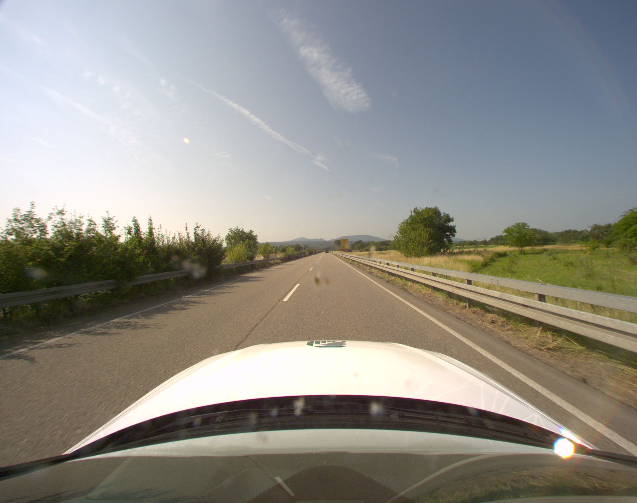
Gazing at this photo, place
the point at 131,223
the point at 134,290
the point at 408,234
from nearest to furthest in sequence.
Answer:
the point at 134,290 → the point at 131,223 → the point at 408,234

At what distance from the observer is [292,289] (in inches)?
380

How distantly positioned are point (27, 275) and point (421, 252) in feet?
122

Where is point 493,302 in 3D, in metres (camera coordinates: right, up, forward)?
(3.36, -1.03, 4.69)

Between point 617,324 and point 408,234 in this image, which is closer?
point 617,324

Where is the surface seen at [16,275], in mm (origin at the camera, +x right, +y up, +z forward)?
(-6728, -561, 5233)

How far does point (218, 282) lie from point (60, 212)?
6.73 metres

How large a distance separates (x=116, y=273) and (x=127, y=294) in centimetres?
94

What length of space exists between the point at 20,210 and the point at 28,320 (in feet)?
8.67

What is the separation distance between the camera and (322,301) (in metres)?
7.23

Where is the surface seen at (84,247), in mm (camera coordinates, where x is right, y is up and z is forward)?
(-6693, 81, 6701)

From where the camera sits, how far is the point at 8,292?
540 centimetres

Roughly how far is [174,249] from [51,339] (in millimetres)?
6766

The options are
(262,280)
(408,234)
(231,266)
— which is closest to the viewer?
(262,280)

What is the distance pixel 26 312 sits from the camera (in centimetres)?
554

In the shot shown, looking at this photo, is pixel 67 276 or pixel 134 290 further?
pixel 134 290

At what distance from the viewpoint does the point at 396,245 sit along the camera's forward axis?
135 ft

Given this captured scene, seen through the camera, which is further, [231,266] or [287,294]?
[231,266]

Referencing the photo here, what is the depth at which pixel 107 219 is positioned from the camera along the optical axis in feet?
26.5

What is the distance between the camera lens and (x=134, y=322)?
17.7 feet

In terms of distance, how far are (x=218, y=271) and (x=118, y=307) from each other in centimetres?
657

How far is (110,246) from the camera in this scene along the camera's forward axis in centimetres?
720

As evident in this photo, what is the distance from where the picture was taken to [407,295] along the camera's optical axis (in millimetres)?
7799
